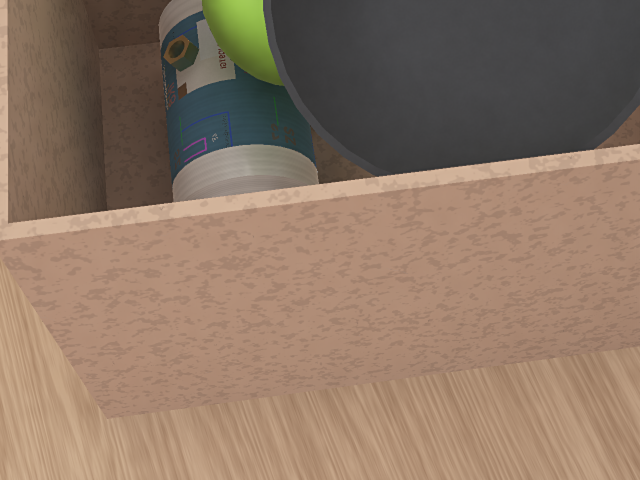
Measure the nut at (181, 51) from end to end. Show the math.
True size ≈ 1.3 cm
Opposite edges: (170, 63), (191, 42)
Apparent size = sqrt((191 - 170)^2 + (63 - 42)^2) = 30 px
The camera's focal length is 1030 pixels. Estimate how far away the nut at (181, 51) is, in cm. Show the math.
Depth = focal length * true size / apparent size = 1030 * 1.3 / 30 = 44.6 cm
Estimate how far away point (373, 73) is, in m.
0.384
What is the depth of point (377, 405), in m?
0.446
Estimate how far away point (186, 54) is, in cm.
44.4
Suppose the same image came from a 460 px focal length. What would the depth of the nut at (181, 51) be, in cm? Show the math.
Depth = focal length * true size / apparent size = 460 * 1.3 / 30 = 19.9 cm
